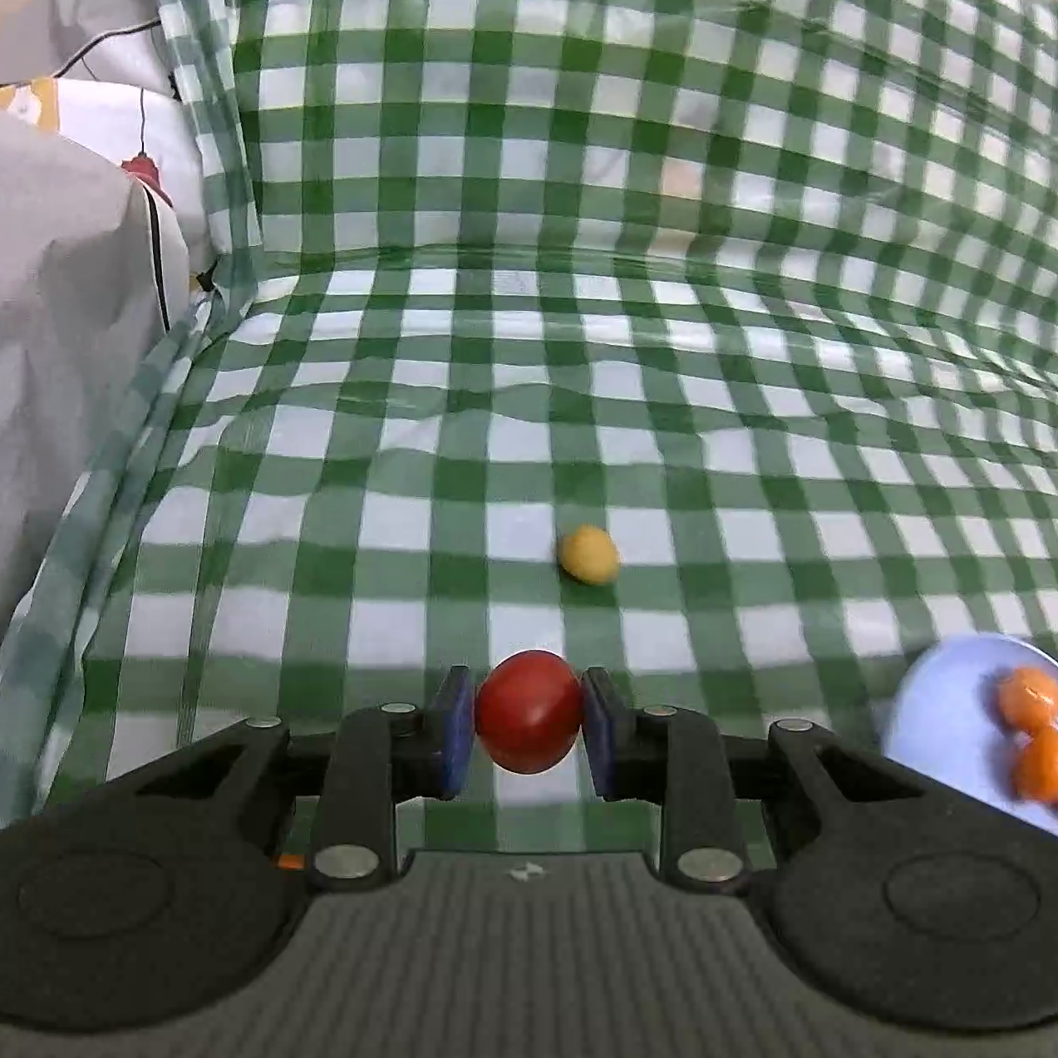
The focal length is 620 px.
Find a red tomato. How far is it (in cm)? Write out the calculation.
Location: (528, 703)
Opposite edges: (503, 661), (556, 762)
Span in the image = sqrt((556 - 503)^2 + (762 - 661)^2) = 114 px
True span: about 2.8 cm
Depth = focal length * true span / span in the image = 620 * 2.8 / 114 = 15.2 cm
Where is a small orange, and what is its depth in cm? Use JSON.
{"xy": [1040, 778], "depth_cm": 21.1}
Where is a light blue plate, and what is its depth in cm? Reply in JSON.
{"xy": [947, 730], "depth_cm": 25.2}
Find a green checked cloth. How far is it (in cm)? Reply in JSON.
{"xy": [828, 290], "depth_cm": 47.9}
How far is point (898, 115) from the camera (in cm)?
36.6
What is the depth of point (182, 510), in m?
0.27
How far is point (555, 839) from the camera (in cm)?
21.6
